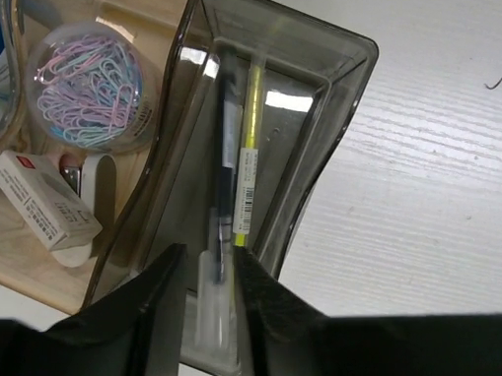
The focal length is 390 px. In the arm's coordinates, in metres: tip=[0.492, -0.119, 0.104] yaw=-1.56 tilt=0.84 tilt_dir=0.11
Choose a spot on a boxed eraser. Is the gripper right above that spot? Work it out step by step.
Boxed eraser: at (48, 205)
Spot straight below the gripper: (226, 234)
Offset right in the picture ≈ -0.081 m
Offset up in the picture ≈ 0.018 m
Picture right, in the arm's axes = (cos(yaw), sin(yaw)) = (cos(-1.56), sin(-1.56)) = (0.011, -1.000)
Picture up, in the arm's axes = (-sin(yaw), cos(yaw)) = (1.000, 0.011)
Move = offset right × picture right + offset up × picture up = -0.081 × (0.011, -1.000) + 0.018 × (1.000, 0.011) = (0.017, 0.081) m
Goal = tip + move = (0.492, -0.119) + (0.017, 0.081) = (0.509, -0.038) m
Distance to move = √(0.017² + 0.081²) = 0.083 m
Lined up (within 0.02 m)? 0.083 ≥ 0.02, so no
